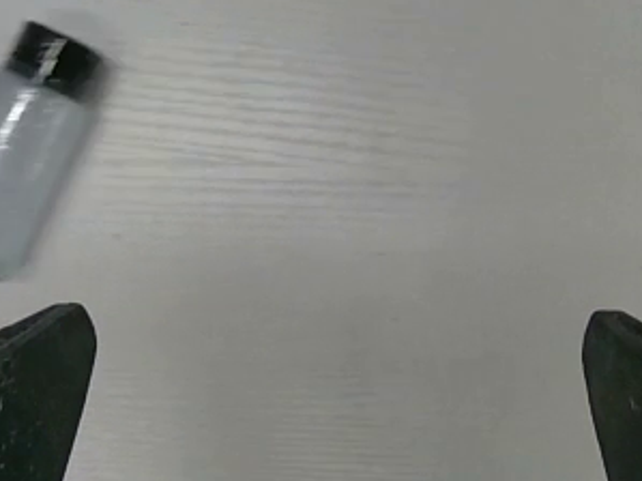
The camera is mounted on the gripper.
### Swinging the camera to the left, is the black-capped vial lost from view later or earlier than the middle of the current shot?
Later

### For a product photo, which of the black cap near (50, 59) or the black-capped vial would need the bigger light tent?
The black-capped vial

